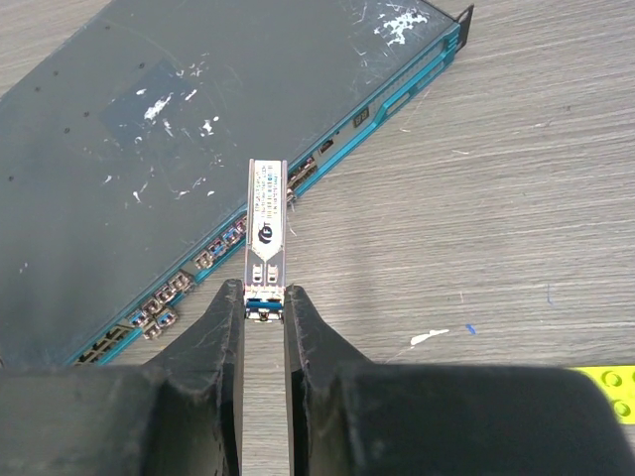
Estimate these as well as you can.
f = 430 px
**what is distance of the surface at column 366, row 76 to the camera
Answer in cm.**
33.6 centimeters.

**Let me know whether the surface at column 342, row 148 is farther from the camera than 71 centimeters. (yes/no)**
No.

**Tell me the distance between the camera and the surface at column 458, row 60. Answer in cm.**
37.6 centimeters.

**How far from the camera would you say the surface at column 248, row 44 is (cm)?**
36.8 centimeters.

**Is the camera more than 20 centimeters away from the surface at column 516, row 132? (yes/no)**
Yes.

